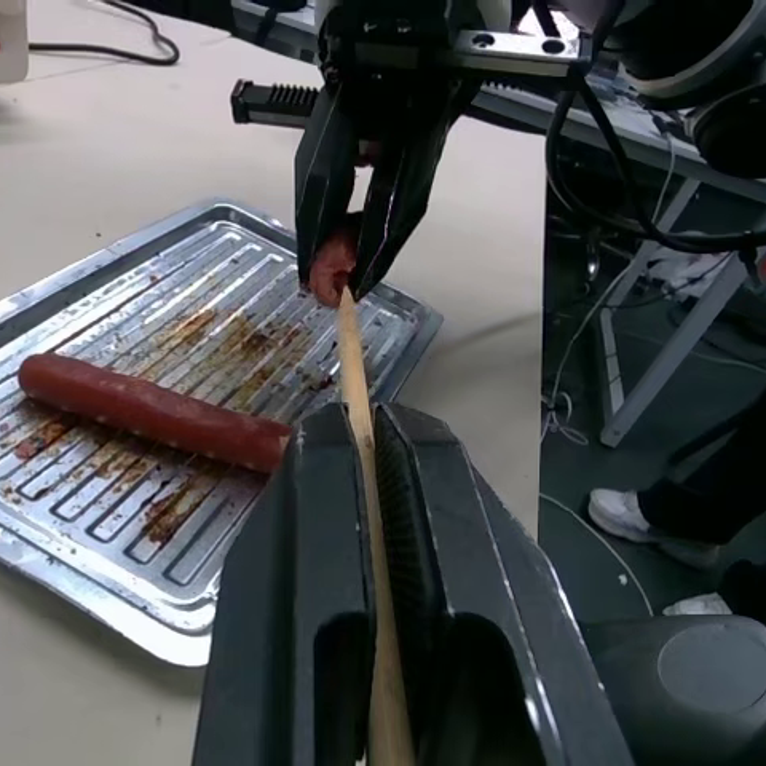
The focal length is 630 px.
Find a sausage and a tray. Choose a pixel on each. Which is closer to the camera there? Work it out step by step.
Sausage: at (117, 399), depth: about 19.4 cm
Tray: at (120, 522), depth: about 16.9 cm
Comparison: 16.9 < 19.4
Answer: tray
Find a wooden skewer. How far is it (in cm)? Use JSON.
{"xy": [386, 706], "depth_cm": 6.5}
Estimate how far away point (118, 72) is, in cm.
52.1
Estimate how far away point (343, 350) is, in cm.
14.1
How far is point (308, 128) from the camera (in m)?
0.20
